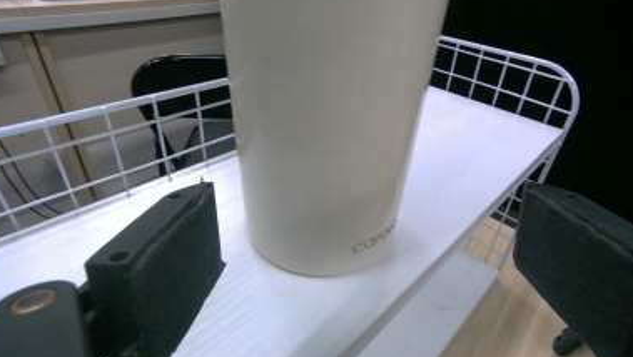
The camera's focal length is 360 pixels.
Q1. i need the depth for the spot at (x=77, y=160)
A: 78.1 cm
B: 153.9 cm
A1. B: 153.9 cm

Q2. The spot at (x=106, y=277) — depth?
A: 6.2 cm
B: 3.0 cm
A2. A: 6.2 cm

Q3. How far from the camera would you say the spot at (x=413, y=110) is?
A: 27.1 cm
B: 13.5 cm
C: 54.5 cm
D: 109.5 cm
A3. B: 13.5 cm

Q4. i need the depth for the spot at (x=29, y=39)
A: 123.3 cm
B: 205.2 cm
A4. A: 123.3 cm

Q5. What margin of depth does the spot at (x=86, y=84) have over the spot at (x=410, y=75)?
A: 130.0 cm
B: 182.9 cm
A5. A: 130.0 cm

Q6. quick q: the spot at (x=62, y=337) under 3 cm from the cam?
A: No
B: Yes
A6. A: No

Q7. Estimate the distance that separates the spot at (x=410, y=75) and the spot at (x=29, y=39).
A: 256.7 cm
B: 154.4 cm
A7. B: 154.4 cm

